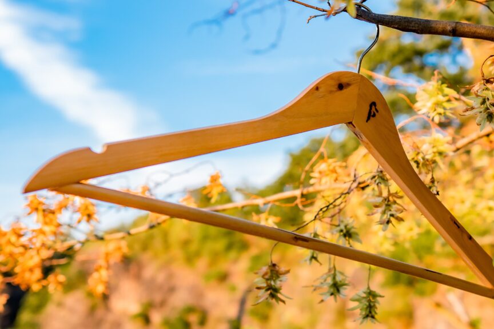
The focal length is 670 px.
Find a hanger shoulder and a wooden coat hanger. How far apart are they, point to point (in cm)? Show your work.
Hanger shoulder: pixel (209, 139), depth ≈ 51.0 cm
Wooden coat hanger: pixel (281, 123), depth ≈ 53.7 cm
Gap across the image ≈ 5.5 cm
Depth gap = 53.7 - 51.0 = 2.7 cm
Total distance = sqrt(gap across the image^2 + depth gap^2) = sqrt(5.5^2 + 2.7^2) = 6.1 cm
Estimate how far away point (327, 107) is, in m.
0.558
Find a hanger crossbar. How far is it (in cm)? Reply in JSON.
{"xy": [270, 232], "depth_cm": 60.1}
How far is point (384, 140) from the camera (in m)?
0.598
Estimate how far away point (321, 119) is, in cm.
55.4
